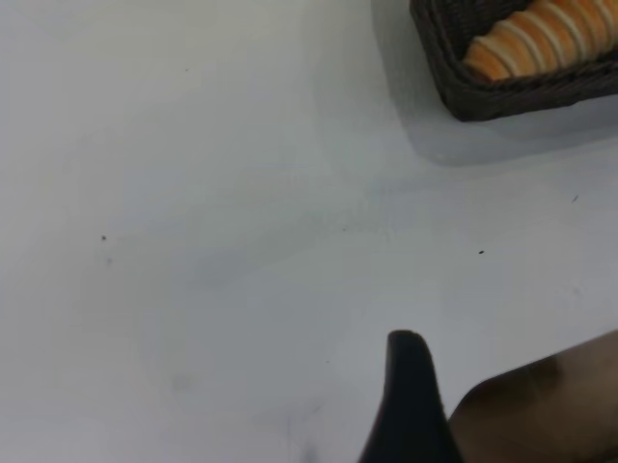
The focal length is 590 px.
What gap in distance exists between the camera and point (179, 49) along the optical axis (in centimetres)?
53.1

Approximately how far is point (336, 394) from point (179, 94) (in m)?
0.29

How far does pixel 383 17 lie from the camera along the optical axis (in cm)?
53.2

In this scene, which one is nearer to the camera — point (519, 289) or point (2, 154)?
point (519, 289)

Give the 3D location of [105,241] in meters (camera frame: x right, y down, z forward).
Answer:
(-0.167, 0.002, 0.473)

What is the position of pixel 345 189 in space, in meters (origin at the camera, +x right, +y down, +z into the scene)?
(0.024, -0.040, 0.479)

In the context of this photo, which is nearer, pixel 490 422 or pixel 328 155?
pixel 490 422

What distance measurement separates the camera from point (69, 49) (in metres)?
0.54

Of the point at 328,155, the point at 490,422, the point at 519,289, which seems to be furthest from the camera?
the point at 328,155

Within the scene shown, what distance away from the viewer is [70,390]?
1.430 ft

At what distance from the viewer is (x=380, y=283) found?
0.45 meters

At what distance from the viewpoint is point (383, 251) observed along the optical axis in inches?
18.12

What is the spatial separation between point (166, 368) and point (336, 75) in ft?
0.92

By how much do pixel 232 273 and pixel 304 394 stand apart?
4.23 inches

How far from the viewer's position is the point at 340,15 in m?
0.54

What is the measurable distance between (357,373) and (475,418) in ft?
0.28

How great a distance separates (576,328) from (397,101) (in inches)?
9.03

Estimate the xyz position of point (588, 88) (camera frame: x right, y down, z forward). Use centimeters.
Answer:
(19.9, -11.0, 43.6)

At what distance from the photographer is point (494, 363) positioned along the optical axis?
1.409ft

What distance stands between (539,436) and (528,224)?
0.16m

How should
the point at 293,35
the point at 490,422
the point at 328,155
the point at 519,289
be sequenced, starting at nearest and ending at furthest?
the point at 490,422 < the point at 519,289 < the point at 328,155 < the point at 293,35

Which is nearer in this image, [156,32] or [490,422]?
[490,422]

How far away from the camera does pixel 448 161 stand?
483 mm
